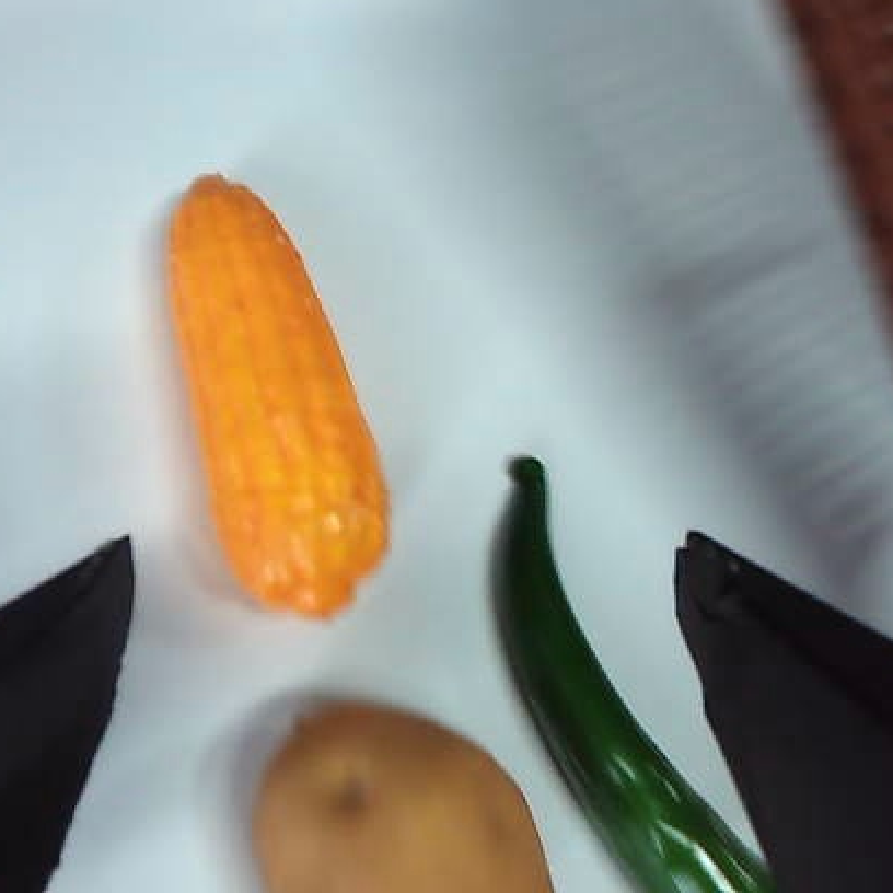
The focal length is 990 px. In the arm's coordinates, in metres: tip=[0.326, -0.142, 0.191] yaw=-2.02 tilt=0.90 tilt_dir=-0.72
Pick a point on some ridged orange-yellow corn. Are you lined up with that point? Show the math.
Ridged orange-yellow corn: pixel (296, 489)
Going straight down, the gripper lands at: (212, 746)
Gap right in the image ≈ 0.008 m
Gap up in the image ≈ 0.055 m
Image right, in the arm's axes = (cos(yaw), sin(yaw)) = (cos(-2.02), sin(-2.02)) = (-0.434, -0.901)
Image up, in the arm's axes = (-sin(yaw), cos(yaw)) = (0.901, -0.434)
Move = gap right × image right + gap up × image up = 0.008 × (-0.434, -0.901) + 0.055 × (0.901, -0.434) = (0.046, -0.031) m
New position = tip + move = (0.326, -0.142) + (0.046, -0.031) = (0.372, -0.173) m
Length of the move = √(0.046² + (-0.031)²) = 0.055 m
Lined up (within 0.02 m)? 0.055 ≥ 0.02, so no
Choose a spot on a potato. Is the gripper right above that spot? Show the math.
Potato: pixel (375, 799)
Going straight down, the gripper lands at: (212, 746)
Gap right in the image ≈ 0.027 m
Gap up in the image ≈ -0.019 m
Image right, in the arm's axes = (cos(yaw), sin(yaw)) = (cos(-2.02), sin(-2.02)) = (-0.434, -0.901)
Image up, in the arm's axes = (-sin(yaw), cos(yaw)) = (0.901, -0.434)
Move = gap right × image right + gap up × image up = 0.027 × (-0.434, -0.901) + (-0.019) × (0.901, -0.434) = (-0.029, -0.016) m
New position = tip + move = (0.326, -0.142) + (-0.029, -0.016) = (0.297, -0.158) m
Length of the move = √((-0.029)² + (-0.016)²) = 0.033 m
Lined up (within 0.02 m)? 0.033 ≥ 0.02, so no
